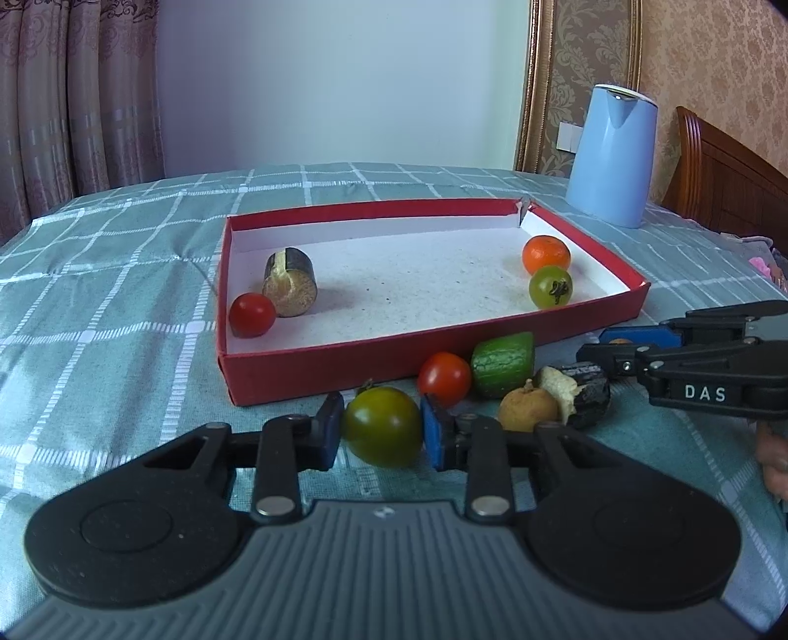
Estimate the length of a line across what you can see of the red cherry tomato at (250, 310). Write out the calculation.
True size ≈ 2.7 cm
Endpoints: (247, 292), (256, 336)
Size in pixels = √((256 - 247)² + (336 - 292)²) = 45 px
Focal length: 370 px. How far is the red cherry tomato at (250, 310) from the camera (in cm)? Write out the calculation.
Distance = focal length · true size / size in pixels = 370 · 2.7 / 45 = 22.2 cm
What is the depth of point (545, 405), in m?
0.15
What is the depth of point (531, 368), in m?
0.17
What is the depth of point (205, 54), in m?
0.89
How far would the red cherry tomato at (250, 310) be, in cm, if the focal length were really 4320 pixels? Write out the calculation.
Distance = focal length · true size / size in pixels = 4320 · 2.7 / 45 = 259.2 cm
